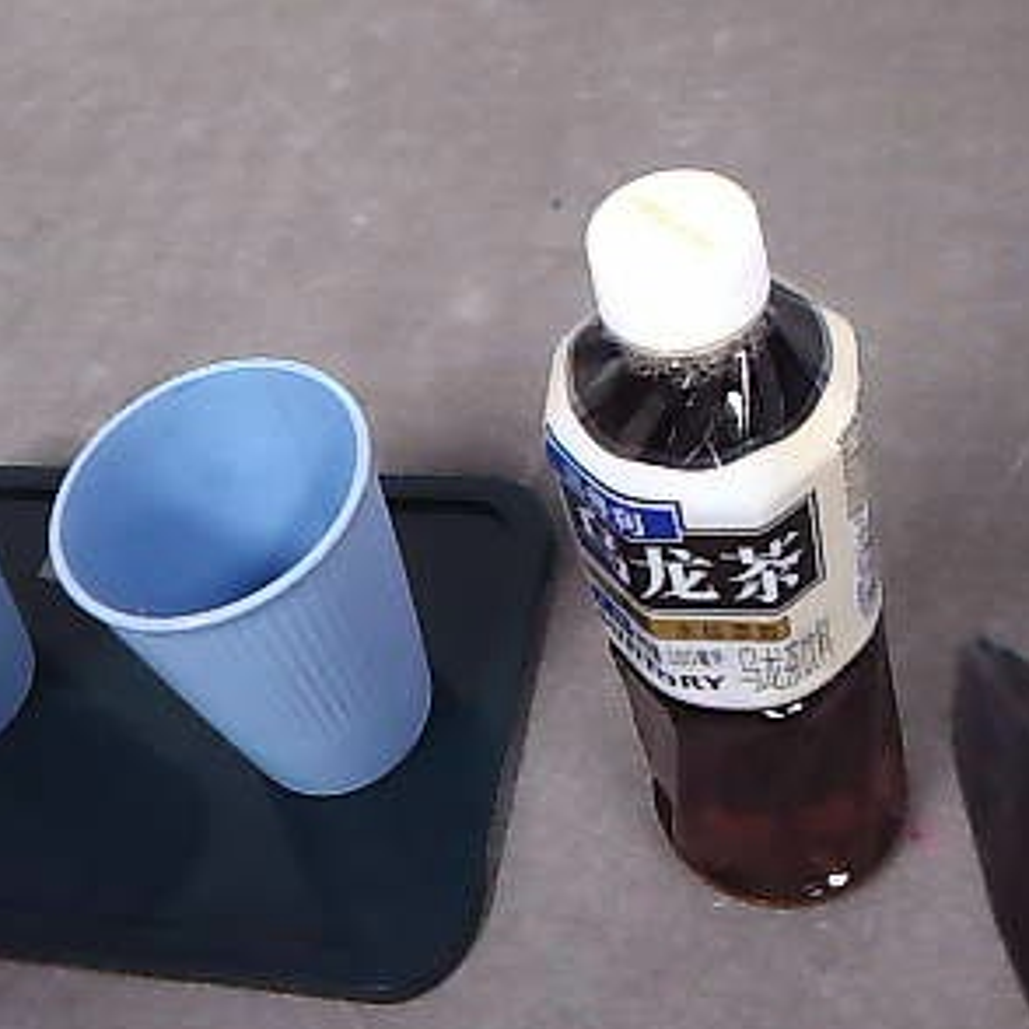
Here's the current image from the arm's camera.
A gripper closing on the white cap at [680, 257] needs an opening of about 2.9 cm.
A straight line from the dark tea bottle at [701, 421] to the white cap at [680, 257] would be 3.2 cm long.
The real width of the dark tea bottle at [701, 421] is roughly 5.4 cm.
